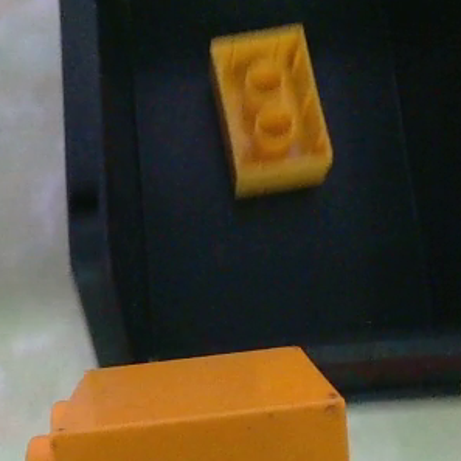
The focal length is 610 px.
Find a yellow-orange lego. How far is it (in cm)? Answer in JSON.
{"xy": [277, 134], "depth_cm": 20.3}
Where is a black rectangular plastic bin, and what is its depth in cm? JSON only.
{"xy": [415, 269], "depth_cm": 21.5}
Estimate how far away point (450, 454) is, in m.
0.209
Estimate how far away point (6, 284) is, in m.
0.219
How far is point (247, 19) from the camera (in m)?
0.230
